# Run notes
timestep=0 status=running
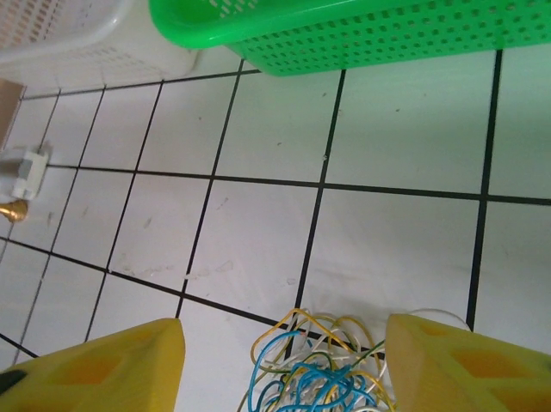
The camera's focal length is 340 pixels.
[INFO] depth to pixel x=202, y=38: 19.3 centimetres.
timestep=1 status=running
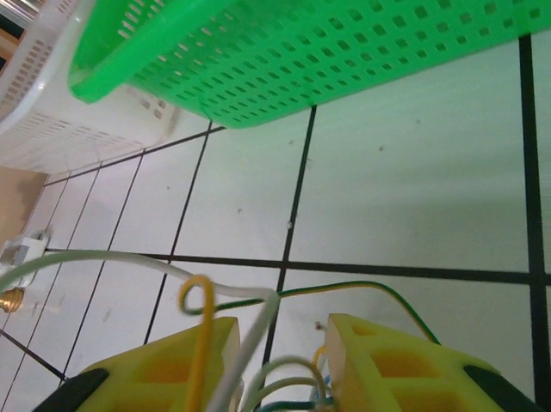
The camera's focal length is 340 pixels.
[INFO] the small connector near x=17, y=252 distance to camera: 38.5 centimetres.
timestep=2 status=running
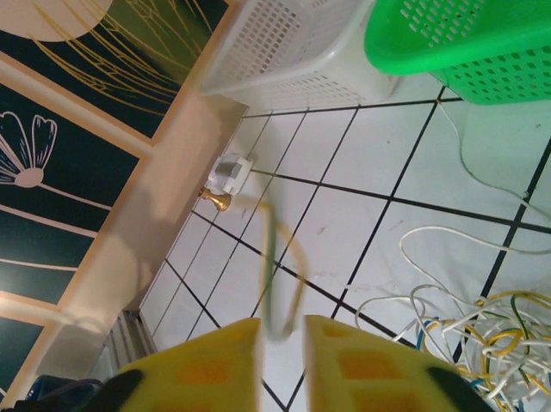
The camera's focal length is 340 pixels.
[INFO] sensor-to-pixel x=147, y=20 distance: 60.2 centimetres.
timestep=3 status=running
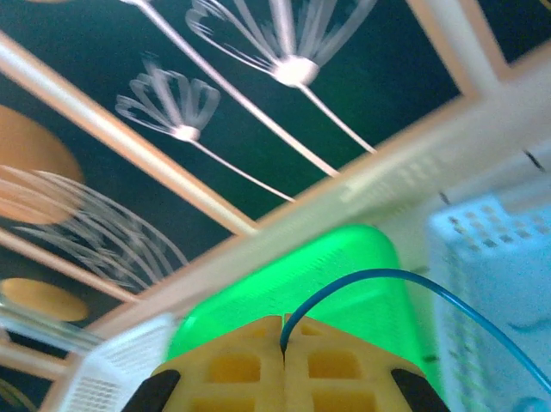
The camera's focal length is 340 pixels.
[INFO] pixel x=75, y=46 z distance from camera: 34.2 centimetres.
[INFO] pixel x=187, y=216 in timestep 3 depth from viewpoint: 51.0 centimetres.
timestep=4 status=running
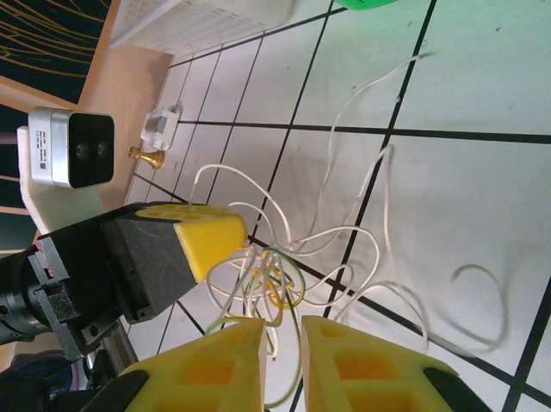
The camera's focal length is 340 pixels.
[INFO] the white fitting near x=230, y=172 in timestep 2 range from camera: 51.0 centimetres.
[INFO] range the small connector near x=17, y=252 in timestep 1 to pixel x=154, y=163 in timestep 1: 22.3 centimetres.
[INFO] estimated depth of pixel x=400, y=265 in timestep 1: 13.1 centimetres.
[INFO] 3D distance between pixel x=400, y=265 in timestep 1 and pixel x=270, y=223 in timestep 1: 7.5 centimetres.
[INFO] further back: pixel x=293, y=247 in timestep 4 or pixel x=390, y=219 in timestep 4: Pixel x=293, y=247 in timestep 4.
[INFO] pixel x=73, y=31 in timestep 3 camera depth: 33.2 centimetres.
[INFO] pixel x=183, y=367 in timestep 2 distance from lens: 6.8 centimetres.
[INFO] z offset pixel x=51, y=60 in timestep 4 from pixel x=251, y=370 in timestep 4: 50.4 centimetres.
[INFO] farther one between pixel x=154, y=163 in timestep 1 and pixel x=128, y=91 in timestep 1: Pixel x=154, y=163 in timestep 1.
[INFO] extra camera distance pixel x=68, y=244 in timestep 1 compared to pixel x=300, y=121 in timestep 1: 16.5 centimetres.
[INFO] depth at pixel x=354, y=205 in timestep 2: 32.6 centimetres.
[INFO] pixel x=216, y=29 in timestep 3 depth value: 32.1 centimetres.
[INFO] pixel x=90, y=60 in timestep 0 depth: 30.7 centimetres.
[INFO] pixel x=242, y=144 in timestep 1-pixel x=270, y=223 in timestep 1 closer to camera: Pixel x=270, y=223 in timestep 1.
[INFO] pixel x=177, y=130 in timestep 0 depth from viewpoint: 32.6 centimetres.
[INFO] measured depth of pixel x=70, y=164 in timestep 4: 17.7 centimetres.
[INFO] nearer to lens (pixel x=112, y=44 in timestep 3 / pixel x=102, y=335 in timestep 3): Pixel x=112, y=44 in timestep 3.
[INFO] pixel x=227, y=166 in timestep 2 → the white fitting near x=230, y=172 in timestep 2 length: 2.0 centimetres.
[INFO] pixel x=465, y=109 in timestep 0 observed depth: 20.9 centimetres.
